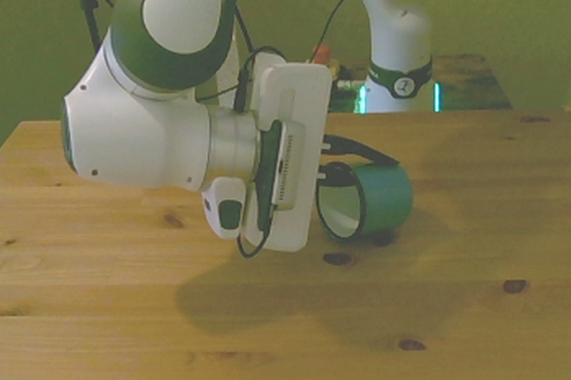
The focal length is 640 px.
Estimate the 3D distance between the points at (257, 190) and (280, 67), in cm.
12.6
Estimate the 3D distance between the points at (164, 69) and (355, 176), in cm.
26.4
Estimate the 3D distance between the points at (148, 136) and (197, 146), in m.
0.05
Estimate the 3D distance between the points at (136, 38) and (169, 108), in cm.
10.3
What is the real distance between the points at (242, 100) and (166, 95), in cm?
8.3
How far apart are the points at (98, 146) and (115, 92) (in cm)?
5.8
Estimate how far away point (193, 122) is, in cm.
60.7
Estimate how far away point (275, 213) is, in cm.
67.0
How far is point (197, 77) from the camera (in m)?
0.54
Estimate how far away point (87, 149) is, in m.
0.57
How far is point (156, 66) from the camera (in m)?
0.52
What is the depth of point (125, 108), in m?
0.58
